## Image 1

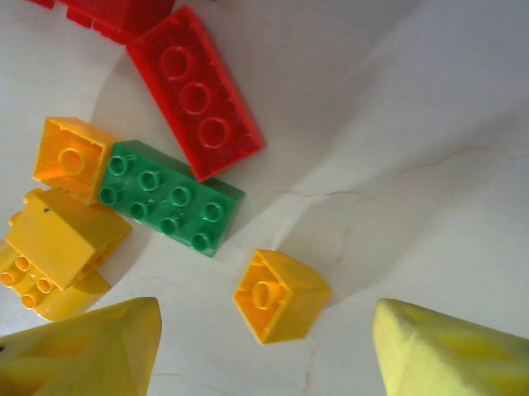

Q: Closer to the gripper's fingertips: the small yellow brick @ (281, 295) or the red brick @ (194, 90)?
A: the small yellow brick
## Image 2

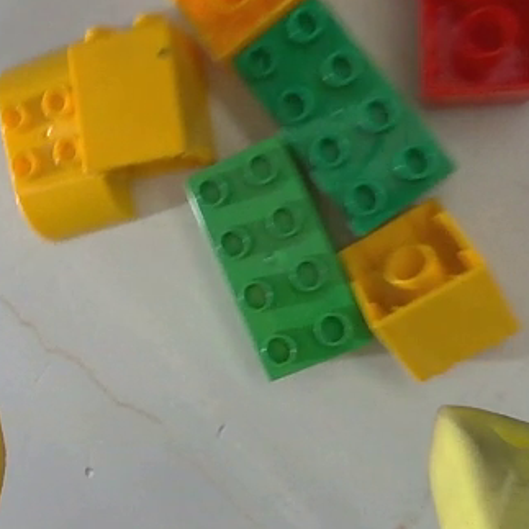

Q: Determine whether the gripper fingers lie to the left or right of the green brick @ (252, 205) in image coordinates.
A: left
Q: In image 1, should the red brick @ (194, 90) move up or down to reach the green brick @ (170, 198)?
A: down
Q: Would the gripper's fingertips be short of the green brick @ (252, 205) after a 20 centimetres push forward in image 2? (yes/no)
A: no
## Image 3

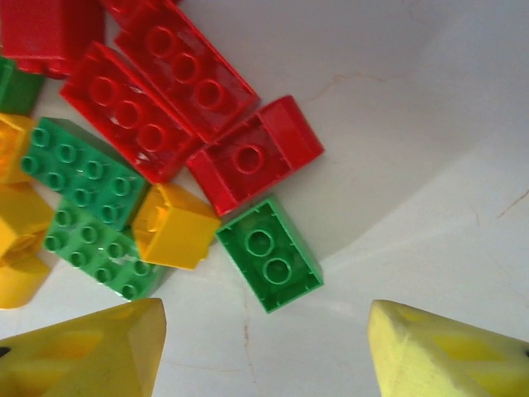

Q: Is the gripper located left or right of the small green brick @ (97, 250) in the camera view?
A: right
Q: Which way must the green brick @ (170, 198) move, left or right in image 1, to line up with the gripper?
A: right
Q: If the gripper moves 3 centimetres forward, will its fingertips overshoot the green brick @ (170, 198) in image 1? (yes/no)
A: no
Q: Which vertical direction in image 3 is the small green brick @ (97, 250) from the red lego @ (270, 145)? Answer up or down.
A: down
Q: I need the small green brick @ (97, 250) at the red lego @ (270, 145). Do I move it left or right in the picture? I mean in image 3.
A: right
